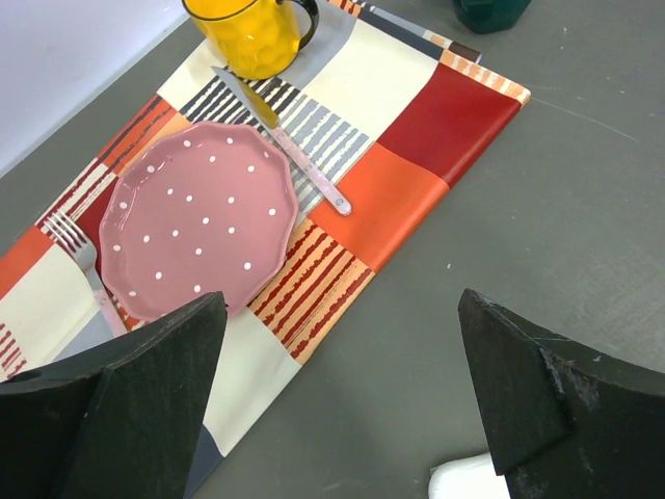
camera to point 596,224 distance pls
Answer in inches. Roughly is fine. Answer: 12 inches
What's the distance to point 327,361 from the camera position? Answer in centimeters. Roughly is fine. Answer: 32 centimeters
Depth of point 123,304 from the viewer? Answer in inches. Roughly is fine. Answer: 14 inches
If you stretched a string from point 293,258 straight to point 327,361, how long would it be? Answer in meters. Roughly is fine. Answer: 0.09 meters
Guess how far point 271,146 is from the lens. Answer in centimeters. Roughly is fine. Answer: 36 centimeters
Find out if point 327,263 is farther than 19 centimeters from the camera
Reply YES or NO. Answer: YES
